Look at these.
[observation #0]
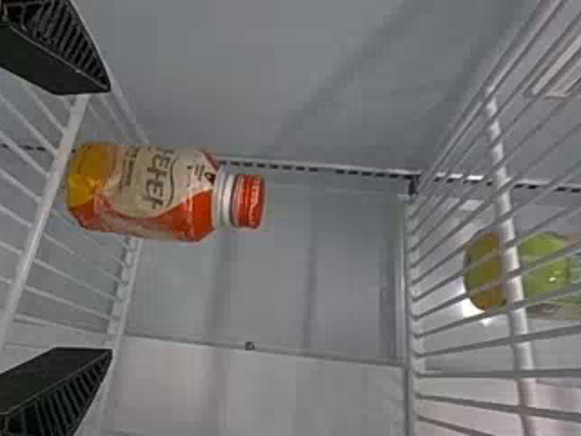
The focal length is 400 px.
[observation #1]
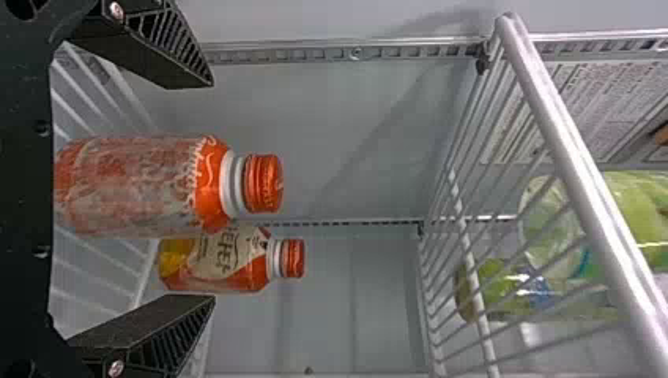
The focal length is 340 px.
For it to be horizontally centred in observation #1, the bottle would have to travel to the right.
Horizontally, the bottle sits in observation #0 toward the left.
